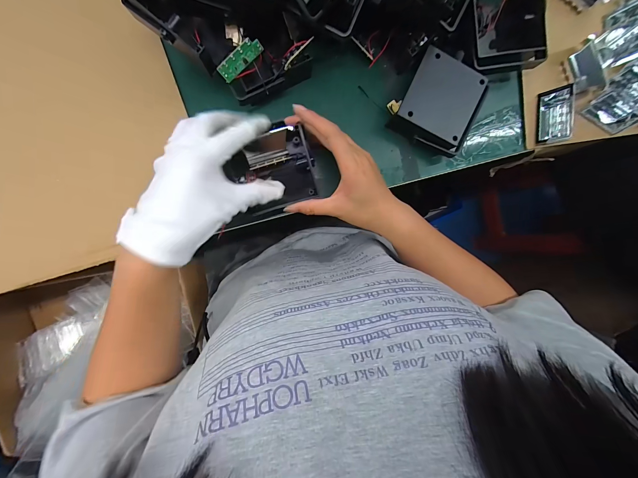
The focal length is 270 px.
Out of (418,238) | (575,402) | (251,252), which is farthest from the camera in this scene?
(251,252)

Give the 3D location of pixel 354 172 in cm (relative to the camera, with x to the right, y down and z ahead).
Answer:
(3.5, -6.6, 26.6)

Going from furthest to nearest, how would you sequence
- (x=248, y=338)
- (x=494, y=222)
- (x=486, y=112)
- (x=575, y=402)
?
(x=494, y=222) > (x=486, y=112) > (x=248, y=338) > (x=575, y=402)

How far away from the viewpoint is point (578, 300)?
0.864 m

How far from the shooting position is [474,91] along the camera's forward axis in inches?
12.15

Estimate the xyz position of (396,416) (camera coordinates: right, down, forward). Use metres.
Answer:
(0.049, 0.111, 0.168)

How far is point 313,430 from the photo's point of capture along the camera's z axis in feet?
0.550

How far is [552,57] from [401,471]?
0.492 meters

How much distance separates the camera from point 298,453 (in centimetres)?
15.9

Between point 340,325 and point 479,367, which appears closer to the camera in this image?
point 479,367

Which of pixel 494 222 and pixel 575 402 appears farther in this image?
pixel 494 222

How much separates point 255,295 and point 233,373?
3.15 inches

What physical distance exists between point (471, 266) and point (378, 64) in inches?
11.01

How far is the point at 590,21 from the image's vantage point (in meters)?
0.354

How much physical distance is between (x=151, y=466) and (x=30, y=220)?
1.811 feet

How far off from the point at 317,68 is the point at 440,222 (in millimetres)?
972

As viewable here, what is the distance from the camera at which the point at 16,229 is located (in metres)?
0.467

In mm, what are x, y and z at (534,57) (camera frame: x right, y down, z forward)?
(262, -220, 326)

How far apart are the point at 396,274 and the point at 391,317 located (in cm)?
5.3

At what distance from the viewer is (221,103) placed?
316mm

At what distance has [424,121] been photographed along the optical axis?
1.001 ft

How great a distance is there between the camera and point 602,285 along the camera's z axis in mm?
759
